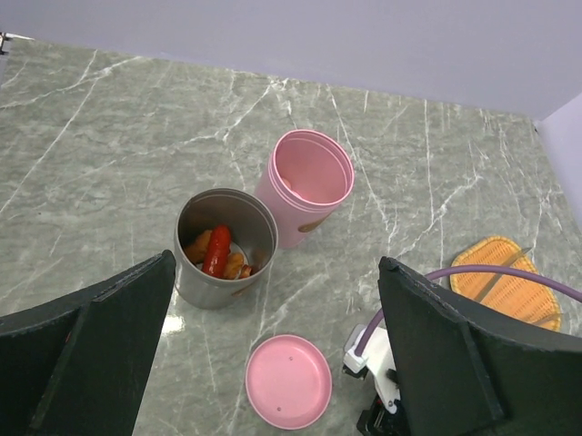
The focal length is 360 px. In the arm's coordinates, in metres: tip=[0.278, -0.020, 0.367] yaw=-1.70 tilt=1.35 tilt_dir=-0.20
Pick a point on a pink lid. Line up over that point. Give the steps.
Pink lid: at (287, 381)
Where the gripper would land: (199, 350)
Error right in the image ≈ 0.116 m
Error up in the image ≈ -0.033 m
Image right, in the arm's axes = (cos(yaw), sin(yaw)) = (cos(-1.70), sin(-1.70)) = (-0.129, -0.992)
Image up, in the arm's axes = (-sin(yaw), cos(yaw)) = (0.992, -0.129)
Move = error right × image right + error up × image up = 0.116 × (-0.129, -0.992) + (-0.033) × (0.992, -0.129) = (-0.048, -0.111) m
Goal = tip + move = (0.278, -0.020) + (-0.048, -0.111) = (0.230, -0.131) m
Length of the move = √((-0.048)² + (-0.111)²) = 0.121 m
Already lined up (within 0.02 m)? 0.121 ≥ 0.02, so no
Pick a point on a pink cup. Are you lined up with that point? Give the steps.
Pink cup: at (306, 181)
Where the gripper would land: (199, 350)
Error right in the image ≈ 0.121 m
Error up in the image ≈ 0.239 m
Image right, in the arm's axes = (cos(yaw), sin(yaw)) = (cos(-1.70), sin(-1.70)) = (-0.129, -0.992)
Image up, in the arm's axes = (-sin(yaw), cos(yaw)) = (0.992, -0.129)
Move = error right × image right + error up × image up = 0.121 × (-0.129, -0.992) + 0.239 × (0.992, -0.129) = (0.221, -0.151) m
Goal = tip + move = (0.278, -0.020) + (0.221, -0.151) = (0.499, -0.171) m
Length of the move = √(0.221² + (-0.151)²) = 0.268 m
Lined up (within 0.02 m)? 0.268 ≥ 0.02, so no
